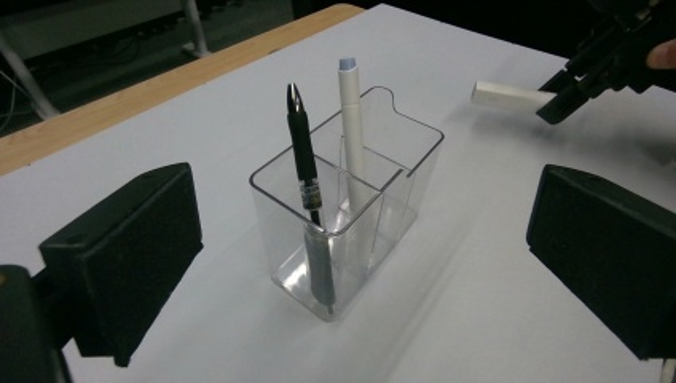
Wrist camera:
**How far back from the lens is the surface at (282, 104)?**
I'd say 412 millimeters.

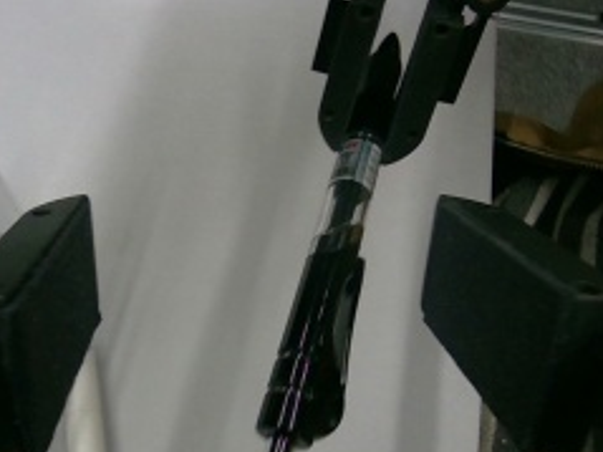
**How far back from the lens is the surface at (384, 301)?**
I'd say 230 millimeters.

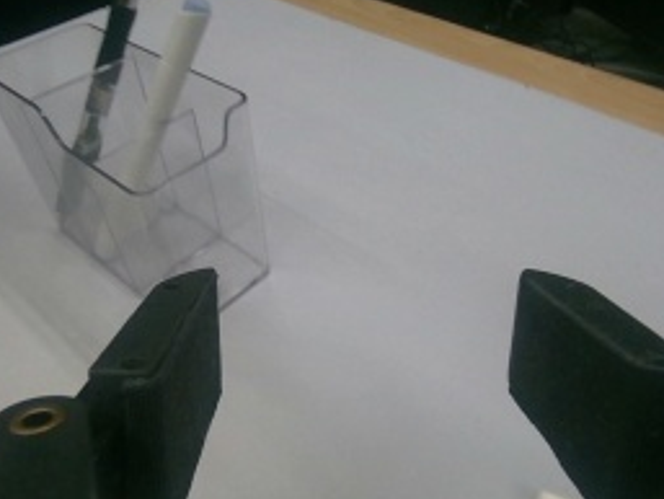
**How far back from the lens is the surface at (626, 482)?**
I'd say 69 millimeters.

